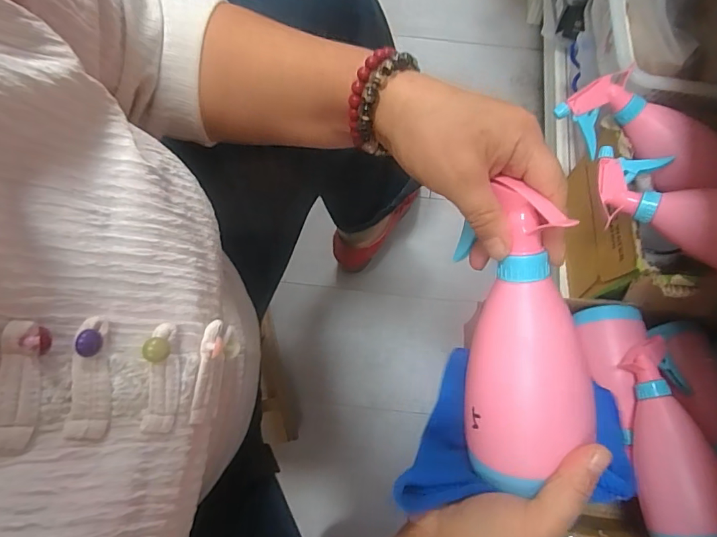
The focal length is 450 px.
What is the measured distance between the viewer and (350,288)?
81.8 centimetres

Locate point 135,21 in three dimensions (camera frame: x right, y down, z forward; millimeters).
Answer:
(-135, -151, 289)

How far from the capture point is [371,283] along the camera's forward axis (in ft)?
2.666

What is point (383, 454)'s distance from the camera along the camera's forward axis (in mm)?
718

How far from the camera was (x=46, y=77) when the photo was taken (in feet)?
0.620

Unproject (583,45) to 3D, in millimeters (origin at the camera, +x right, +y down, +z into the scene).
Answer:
(312, -309, 599)

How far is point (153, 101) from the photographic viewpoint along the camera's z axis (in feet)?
1.050

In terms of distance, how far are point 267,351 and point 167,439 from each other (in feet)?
1.743

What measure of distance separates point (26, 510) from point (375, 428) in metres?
0.600

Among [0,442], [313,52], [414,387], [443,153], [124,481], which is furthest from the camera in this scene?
[414,387]

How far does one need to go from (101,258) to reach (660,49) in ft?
1.827

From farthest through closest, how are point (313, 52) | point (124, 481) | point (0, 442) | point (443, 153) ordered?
point (313, 52) > point (443, 153) > point (124, 481) > point (0, 442)

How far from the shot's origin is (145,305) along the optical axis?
9.08 inches

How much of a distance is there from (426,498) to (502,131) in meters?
0.224

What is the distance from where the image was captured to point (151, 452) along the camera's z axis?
22.1cm

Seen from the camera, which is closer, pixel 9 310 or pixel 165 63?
pixel 9 310

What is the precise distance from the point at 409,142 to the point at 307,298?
596 millimetres

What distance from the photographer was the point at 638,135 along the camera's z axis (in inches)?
17.90

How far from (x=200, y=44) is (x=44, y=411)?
9.15 inches

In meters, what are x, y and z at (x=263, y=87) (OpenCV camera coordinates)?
(-0.060, -0.116, 0.297)

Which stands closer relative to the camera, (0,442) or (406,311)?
(0,442)

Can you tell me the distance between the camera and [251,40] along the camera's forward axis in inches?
11.76
